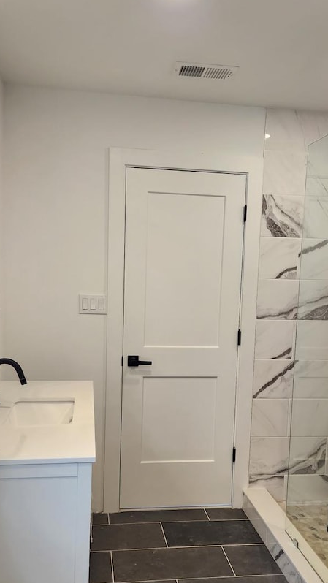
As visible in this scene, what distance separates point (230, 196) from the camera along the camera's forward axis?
10.8ft

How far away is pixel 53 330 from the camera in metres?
3.18

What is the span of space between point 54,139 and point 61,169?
6.4 inches

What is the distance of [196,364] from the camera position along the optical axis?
331 cm

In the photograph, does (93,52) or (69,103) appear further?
(69,103)

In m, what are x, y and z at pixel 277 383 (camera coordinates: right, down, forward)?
(0.69, 0.56, 3.39)

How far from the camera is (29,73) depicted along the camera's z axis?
9.55ft

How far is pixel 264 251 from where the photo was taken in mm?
3340

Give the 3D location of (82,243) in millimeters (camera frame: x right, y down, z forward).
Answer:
(-451, -261, 3187)

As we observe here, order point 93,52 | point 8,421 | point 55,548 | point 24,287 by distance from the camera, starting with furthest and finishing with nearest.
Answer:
point 24,287 → point 93,52 → point 8,421 → point 55,548

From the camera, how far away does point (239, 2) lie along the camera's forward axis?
2.07 m

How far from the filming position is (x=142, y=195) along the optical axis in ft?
10.6

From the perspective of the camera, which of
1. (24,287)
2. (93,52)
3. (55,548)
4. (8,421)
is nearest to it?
(55,548)

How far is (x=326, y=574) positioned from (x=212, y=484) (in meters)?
1.06

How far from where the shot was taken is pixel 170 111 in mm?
3238

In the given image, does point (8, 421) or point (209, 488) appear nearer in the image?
point (8, 421)

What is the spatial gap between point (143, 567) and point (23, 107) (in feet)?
8.00

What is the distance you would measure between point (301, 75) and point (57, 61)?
3.73 feet

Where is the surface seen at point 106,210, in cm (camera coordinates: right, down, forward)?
(-32, -44, 320)

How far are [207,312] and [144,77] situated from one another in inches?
50.8

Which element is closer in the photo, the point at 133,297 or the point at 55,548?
the point at 55,548

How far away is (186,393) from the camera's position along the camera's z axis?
3.32 meters

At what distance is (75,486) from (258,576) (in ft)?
4.42
